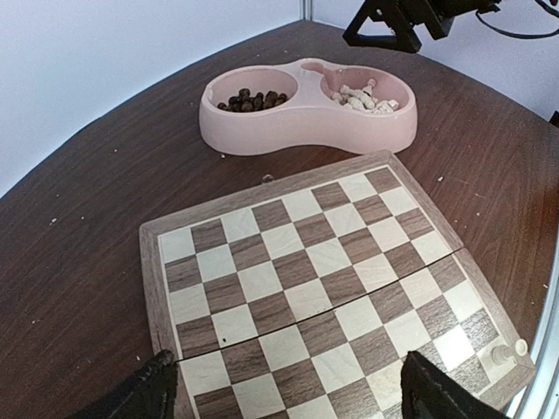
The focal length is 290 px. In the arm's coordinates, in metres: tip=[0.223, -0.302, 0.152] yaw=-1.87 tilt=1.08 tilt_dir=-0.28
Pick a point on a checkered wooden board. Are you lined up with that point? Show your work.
Checkered wooden board: pixel (295, 290)
Where the gripper would land, going straight down: (295, 391)
Offset right in the image ≈ 0.001 m
Offset up in the image ≈ 0.080 m
Image right, in the arm's axes = (cos(yaw), sin(yaw)) = (cos(-1.87), sin(-1.87)) = (-0.295, -0.956)
Image up, in the arm's axes = (-sin(yaw), cos(yaw)) = (0.956, -0.295)
Move = offset right × image right + offset up × image up = 0.001 × (-0.295, -0.956) + 0.080 × (0.956, -0.295) = (0.076, -0.025) m
New position = tip + move = (0.223, -0.302) + (0.076, -0.025) = (0.299, -0.327) m
Distance to move = √(0.076² + (-0.025)²) = 0.080 m
Lined up (within 0.02 m)? 0.080 ≥ 0.02, so no
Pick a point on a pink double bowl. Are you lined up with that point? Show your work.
Pink double bowl: pixel (309, 120)
Where the gripper would land, going straight down: (295, 391)
Offset right in the image ≈ 0.020 m
Offset up in the image ≈ 0.288 m
Image right, in the arm's axes = (cos(yaw), sin(yaw)) = (cos(-1.87), sin(-1.87)) = (-0.295, -0.956)
Image up, in the arm's axes = (-sin(yaw), cos(yaw)) = (0.956, -0.295)
Move = offset right × image right + offset up × image up = 0.020 × (-0.295, -0.956) + 0.288 × (0.956, -0.295) = (0.269, -0.104) m
New position = tip + move = (0.223, -0.302) + (0.269, -0.104) = (0.492, -0.406) m
Distance to move = √(0.269² + (-0.104)²) = 0.288 m
Lined up (within 0.02 m)? 0.288 ≥ 0.02, so no
